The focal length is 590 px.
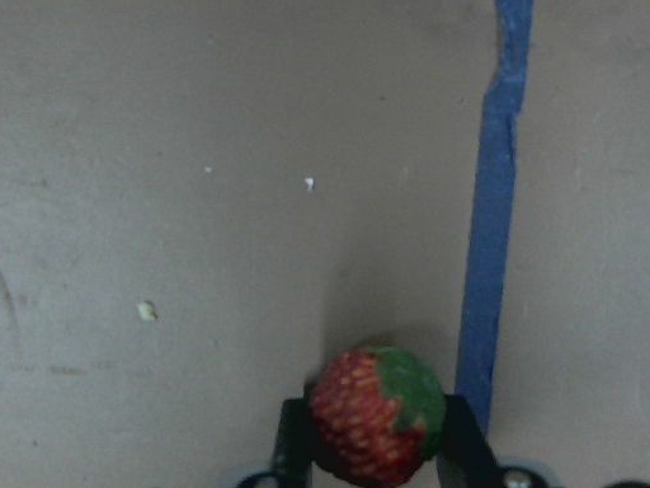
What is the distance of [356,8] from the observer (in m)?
0.14

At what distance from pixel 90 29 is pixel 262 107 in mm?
47

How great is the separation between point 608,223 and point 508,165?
0.03m

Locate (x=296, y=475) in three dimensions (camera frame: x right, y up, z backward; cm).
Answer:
(-0.6, -4.7, -12.1)

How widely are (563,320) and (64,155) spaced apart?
13.8cm

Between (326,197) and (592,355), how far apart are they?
8.4 centimetres

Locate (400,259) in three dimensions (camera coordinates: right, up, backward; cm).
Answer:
(2.0, -0.4, -15.5)

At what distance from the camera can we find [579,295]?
0.16 metres

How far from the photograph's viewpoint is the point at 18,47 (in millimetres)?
147

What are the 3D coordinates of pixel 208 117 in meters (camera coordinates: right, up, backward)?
(-0.030, 0.032, -0.149)

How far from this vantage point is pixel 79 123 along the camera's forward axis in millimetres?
150

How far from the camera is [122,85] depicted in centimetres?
14.8

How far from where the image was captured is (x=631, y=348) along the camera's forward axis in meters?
0.16

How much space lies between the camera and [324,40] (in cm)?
14.6

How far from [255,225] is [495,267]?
6.4 centimetres

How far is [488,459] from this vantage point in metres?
0.12

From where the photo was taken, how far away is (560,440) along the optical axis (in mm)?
164

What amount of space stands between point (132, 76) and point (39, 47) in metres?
0.02
